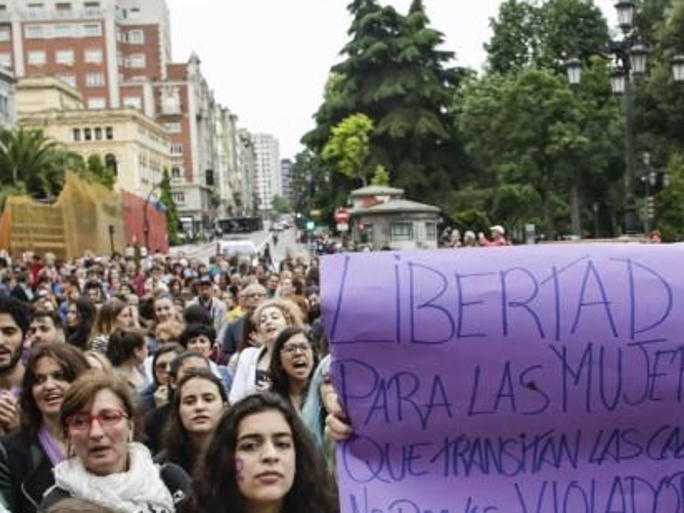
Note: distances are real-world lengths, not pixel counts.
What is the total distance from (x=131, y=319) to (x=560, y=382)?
20.5ft

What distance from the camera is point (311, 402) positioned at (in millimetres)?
5397

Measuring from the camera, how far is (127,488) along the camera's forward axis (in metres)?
4.08

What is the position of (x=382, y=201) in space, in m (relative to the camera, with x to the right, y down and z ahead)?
(1.33, -1.71, 34.16)

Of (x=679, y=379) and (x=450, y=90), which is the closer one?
(x=679, y=379)

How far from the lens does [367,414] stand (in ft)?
8.06

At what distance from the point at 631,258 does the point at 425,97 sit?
50.1 metres

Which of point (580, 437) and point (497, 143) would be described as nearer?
point (580, 437)

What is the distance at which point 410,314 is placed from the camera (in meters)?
2.44

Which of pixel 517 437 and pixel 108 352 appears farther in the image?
pixel 108 352

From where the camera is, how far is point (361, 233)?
3262cm

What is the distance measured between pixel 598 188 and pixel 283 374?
125 feet

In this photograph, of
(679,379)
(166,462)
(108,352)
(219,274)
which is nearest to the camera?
(679,379)

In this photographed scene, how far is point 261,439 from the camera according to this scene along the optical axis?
3235mm

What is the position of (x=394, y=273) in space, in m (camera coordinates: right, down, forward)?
(0.12, 0.04, 2.47)

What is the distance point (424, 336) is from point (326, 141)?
174 feet

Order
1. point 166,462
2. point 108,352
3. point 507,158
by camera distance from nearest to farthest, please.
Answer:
point 166,462, point 108,352, point 507,158

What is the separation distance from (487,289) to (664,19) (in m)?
42.9

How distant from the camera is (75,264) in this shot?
33.1 metres

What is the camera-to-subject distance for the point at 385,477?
8.06ft

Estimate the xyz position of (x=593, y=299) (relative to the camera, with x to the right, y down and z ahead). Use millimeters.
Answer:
(577, 96, 2408)

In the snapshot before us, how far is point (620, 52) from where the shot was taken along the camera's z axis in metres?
20.2

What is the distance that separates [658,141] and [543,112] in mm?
4421
